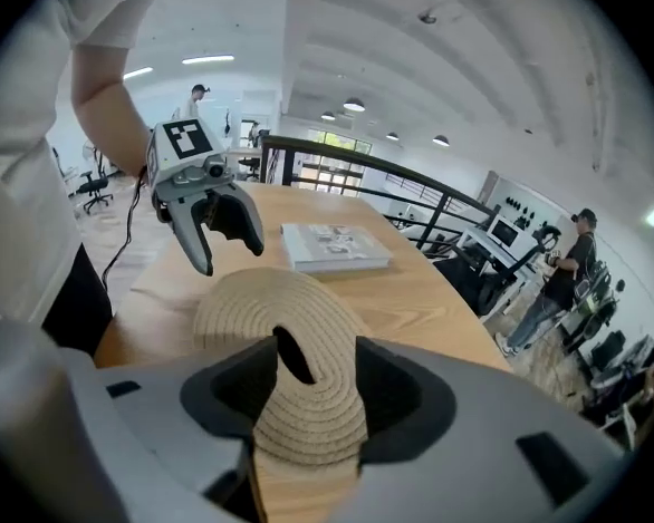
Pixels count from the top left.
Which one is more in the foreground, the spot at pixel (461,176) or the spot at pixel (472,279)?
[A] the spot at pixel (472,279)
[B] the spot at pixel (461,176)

A

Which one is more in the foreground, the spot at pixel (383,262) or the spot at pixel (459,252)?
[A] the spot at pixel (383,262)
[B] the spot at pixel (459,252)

A

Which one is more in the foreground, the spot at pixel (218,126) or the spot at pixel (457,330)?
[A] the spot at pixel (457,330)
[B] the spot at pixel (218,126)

A

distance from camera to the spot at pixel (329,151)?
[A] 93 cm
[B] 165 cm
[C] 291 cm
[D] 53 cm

A

